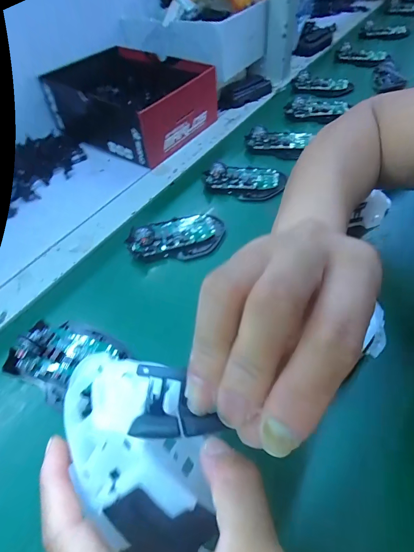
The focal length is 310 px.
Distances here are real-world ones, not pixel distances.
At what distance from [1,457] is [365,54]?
2.979 feet

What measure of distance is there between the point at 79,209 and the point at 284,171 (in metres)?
0.304

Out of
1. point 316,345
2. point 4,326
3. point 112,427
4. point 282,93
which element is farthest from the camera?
point 282,93

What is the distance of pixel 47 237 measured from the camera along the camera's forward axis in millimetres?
427

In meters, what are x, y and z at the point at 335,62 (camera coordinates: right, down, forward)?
(0.287, -0.475, 0.694)

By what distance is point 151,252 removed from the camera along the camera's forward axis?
1.211 feet

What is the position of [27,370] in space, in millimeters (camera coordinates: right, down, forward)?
(-162, 85, 282)

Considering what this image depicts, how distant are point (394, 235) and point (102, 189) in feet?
1.366

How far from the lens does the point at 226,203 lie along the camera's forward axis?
42.7cm

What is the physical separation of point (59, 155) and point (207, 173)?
27.4cm

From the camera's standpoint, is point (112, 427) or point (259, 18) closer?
point (112, 427)

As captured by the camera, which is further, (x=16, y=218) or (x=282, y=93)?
(x=282, y=93)

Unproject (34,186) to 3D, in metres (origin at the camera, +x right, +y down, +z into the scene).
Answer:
(-0.276, -0.143, 0.498)

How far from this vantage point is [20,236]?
427 mm

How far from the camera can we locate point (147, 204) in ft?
1.463

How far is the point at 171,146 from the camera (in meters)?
0.509

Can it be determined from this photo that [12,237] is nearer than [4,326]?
No

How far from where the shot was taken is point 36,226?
440 mm

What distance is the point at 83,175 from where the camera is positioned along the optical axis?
0.512 metres

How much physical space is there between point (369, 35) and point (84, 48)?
670 millimetres

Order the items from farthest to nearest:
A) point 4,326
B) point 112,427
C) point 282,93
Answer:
point 282,93 → point 4,326 → point 112,427

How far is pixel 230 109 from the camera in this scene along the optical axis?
23.56 inches

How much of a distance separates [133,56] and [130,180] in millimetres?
299
